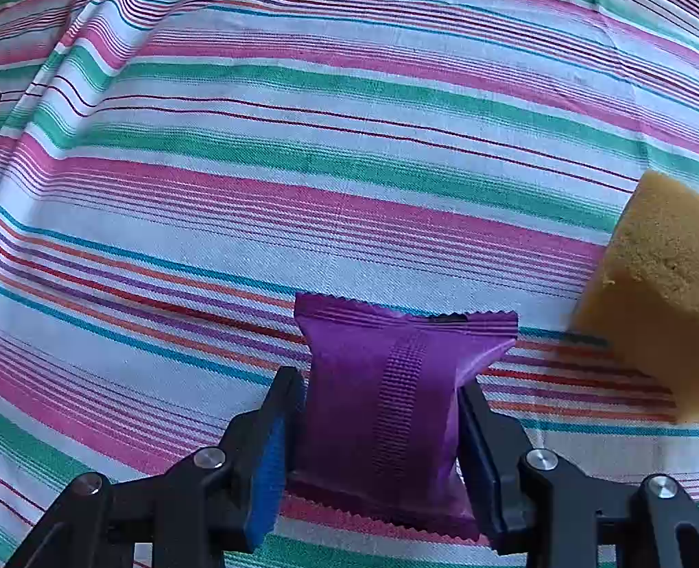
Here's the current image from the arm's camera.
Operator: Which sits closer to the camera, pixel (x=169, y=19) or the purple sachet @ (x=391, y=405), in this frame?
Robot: The purple sachet @ (x=391, y=405) is nearer the lens.
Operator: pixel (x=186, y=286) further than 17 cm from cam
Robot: No
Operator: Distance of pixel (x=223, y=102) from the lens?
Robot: Looks like 16.7 cm.
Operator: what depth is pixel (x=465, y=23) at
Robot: Maybe 18.8 cm.
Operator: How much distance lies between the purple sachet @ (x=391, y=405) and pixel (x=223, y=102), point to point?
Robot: ~14.6 cm
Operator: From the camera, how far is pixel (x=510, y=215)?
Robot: Around 14.6 cm.
